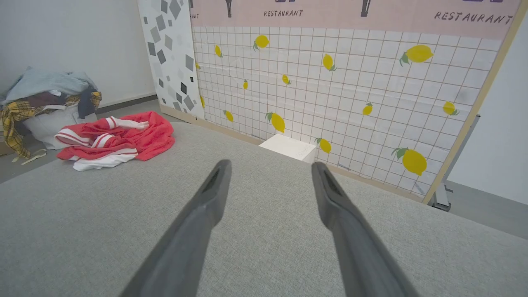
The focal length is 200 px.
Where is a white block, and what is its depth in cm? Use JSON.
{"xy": [283, 144], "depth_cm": 96.1}
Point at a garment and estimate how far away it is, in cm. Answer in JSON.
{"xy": [110, 140], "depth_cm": 38.5}
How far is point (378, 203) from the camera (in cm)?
33.0
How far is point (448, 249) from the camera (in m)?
0.255
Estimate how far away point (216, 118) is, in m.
1.295
